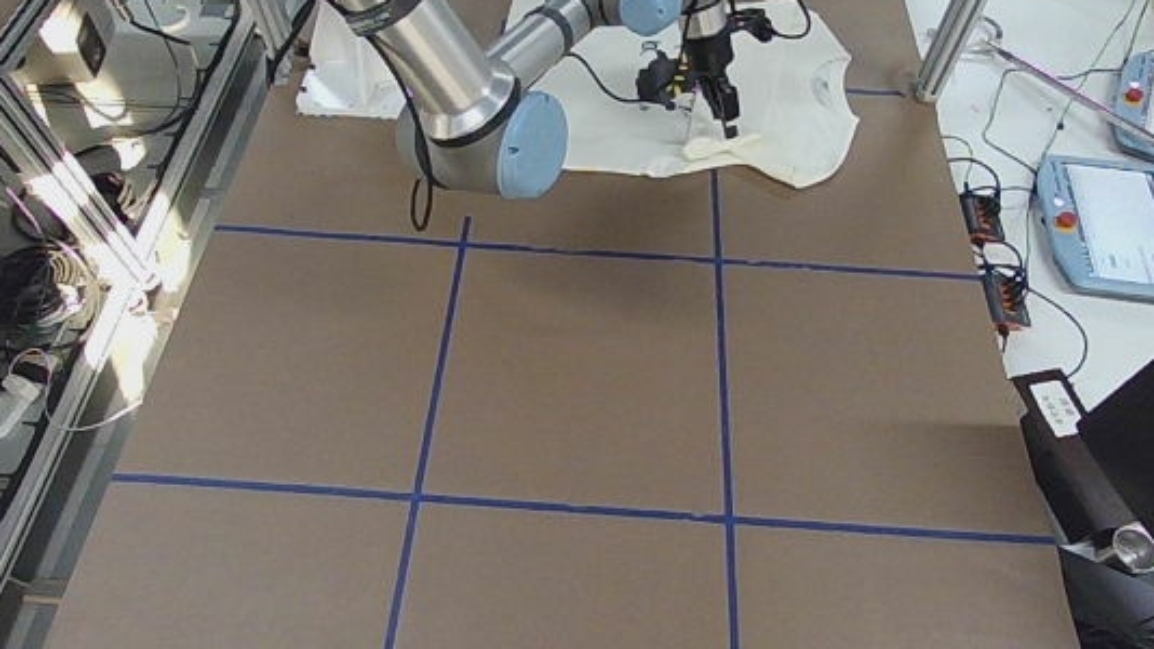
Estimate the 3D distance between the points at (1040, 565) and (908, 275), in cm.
43.6
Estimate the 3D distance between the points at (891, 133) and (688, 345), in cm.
58.0
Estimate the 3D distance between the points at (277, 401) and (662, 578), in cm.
56.2
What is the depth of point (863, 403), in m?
1.096
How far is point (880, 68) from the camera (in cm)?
149.7
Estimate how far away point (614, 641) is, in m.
0.924
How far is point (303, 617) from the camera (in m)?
0.937
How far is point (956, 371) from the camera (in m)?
1.125
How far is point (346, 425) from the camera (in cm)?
107.6
